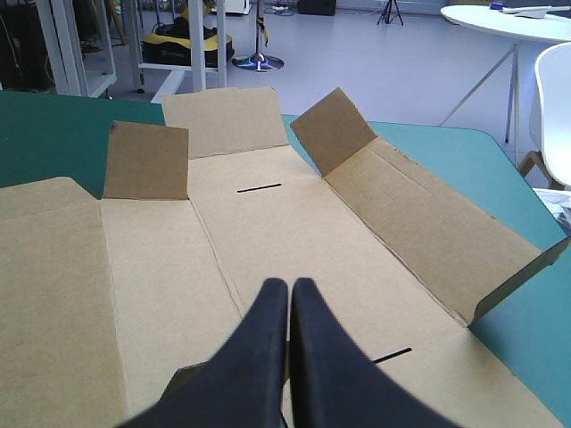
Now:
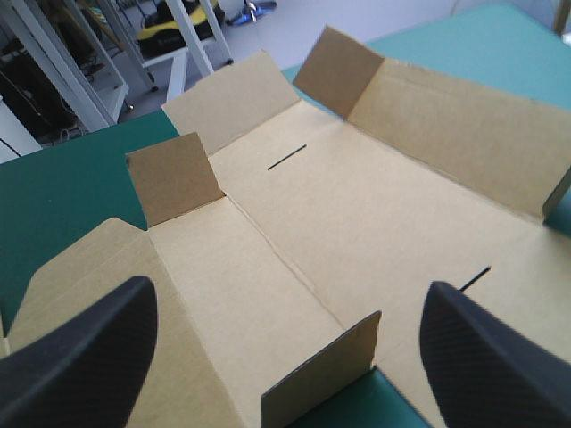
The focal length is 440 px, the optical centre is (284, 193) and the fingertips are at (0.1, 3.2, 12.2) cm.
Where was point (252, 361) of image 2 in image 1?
[158, 355]
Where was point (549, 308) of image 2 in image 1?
[451, 402]
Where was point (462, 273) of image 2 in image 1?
[385, 345]
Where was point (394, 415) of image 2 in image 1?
out of view
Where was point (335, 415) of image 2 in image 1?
out of view
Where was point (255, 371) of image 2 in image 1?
[158, 365]
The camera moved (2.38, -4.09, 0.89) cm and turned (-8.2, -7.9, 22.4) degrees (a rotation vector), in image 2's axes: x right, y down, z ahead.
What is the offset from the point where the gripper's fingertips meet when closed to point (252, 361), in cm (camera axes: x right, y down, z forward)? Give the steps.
In image 1: (158, 355)
Lens distortion: small
With the camera's turn undone = (158, 355) rotated by (8.2, 7.9, -22.4) degrees = (279, 307)
Parallax in y = 307 − 361 = -54 px
Pixels from centre = 307 − 193 = 114 px
Depth = (focal length × move down − pixels from centre × move ahead) / parallax = (440 × (-4.09) − 114 × 0.89) / (-54) = (-1799.6 − 101.46) / (-54) = -1901.06 / (-54) = 35.2 cm
Right of the camera = (x − centre x) × depth / focal length = (252 − 284) × 35.2 / 440 = -2.6 cm
Down from the camera = (y − centre y) × depth / focal length = (361 − 193) × 35.2 / 440 = 13.4 cm
From the fingertips = (right, down, depth) − fingertips = (-2.6, 13.4, 35.2) − (0.1, 3.2, 12.2) = (-2.7, 10.2, 23.0) cm
Between the fingers? no
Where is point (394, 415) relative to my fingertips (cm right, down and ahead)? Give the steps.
In image 1: out of view, so can't triangulate
Depth by eye ≈ 29.1 cm
Right of the camera = (x − centre x) × depth / focal length = (394 − 284) × 29.1 / 440 = 7.3 cm
Down from the camera = (y − centre y) × depth / focal length = (415 − 193) × 29.1 / 440 = 14.7 cm
From the fingertips = (right, down, depth) − fingertips = (7.3, 14.7, 29.1) − (0.1, 3.2, 12.2) = (7.2, 11.5, 16.9) cm
Between the fingers? no
